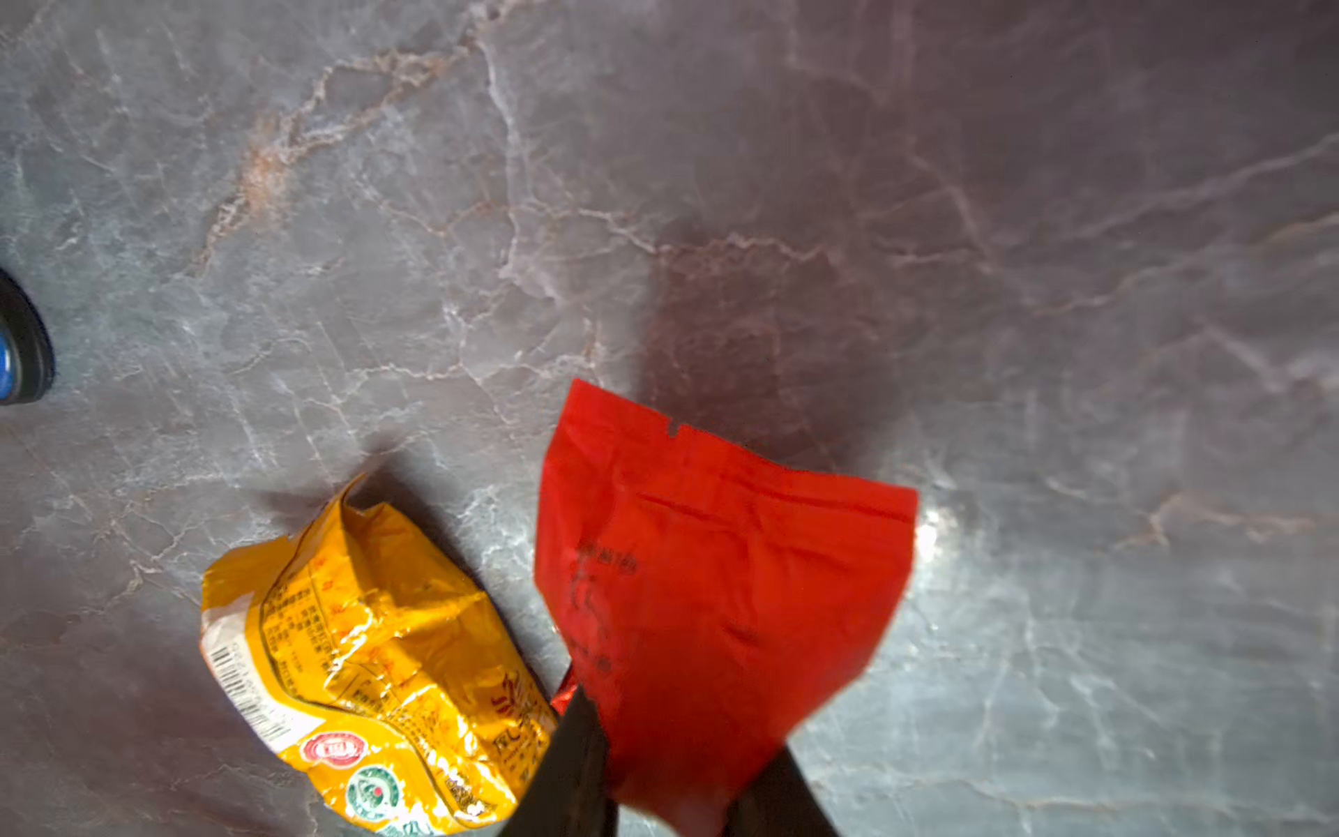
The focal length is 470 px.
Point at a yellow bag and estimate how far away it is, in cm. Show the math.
Pixel: (360, 652)
Edge pixels: (289, 764), (469, 579)
Apparent span = √((469 − 289)² + (764 − 579)²) = 258 px
Actual span ≈ 6.5 cm
Depth = focal length × actual span ÷ apparent span = 470 × 6.5 ÷ 258 = 11.8 cm
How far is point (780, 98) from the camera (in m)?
0.079
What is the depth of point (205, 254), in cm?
11.7
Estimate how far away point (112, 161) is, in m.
0.116
